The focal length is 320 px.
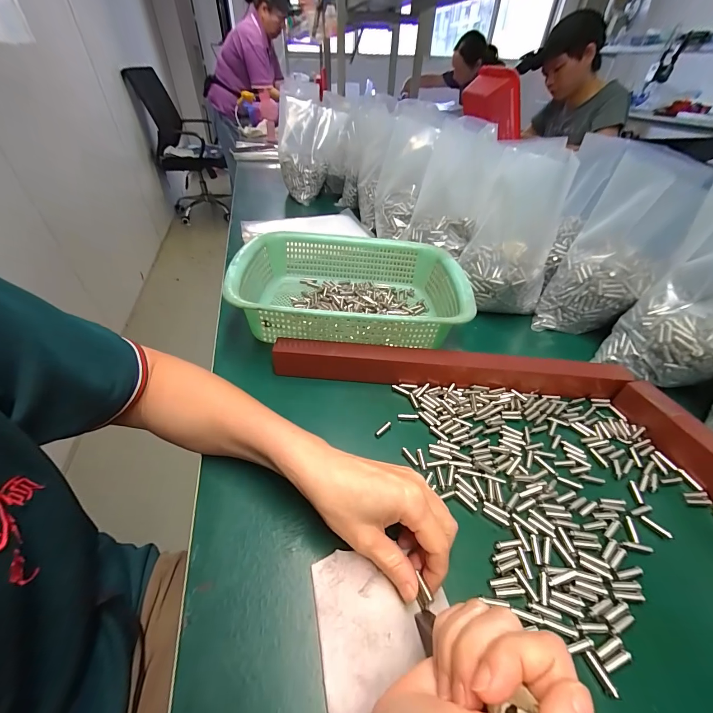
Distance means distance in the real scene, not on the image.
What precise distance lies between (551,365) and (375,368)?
0.20 meters

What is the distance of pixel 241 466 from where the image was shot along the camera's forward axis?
288mm

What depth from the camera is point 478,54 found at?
1.74 metres

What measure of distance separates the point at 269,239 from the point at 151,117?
7.127ft

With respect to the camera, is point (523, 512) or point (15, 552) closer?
point (15, 552)

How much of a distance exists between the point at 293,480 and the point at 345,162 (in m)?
0.81

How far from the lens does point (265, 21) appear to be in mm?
1623

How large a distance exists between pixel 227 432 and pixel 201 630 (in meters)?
0.13

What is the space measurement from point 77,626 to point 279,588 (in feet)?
0.58

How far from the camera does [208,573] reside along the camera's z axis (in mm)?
228

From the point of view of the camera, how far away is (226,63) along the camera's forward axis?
5.429 ft

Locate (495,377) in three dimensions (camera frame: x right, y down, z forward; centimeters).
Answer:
(16.3, 2.4, 38.1)

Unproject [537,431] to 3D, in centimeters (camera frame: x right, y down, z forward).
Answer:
(18.8, 7.8, 33.8)

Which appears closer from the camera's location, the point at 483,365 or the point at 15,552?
the point at 15,552

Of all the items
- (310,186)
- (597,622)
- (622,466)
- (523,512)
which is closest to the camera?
(597,622)

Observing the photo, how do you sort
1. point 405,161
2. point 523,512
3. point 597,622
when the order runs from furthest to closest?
point 405,161 > point 523,512 > point 597,622

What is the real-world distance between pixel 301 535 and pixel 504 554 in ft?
0.51

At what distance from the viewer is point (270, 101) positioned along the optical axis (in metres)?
1.32

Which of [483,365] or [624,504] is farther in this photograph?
[483,365]

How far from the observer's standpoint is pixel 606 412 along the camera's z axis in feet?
1.20

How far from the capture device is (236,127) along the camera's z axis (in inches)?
76.73

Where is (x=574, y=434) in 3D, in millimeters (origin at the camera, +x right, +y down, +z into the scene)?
(227, 81, 338)

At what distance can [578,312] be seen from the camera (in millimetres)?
454
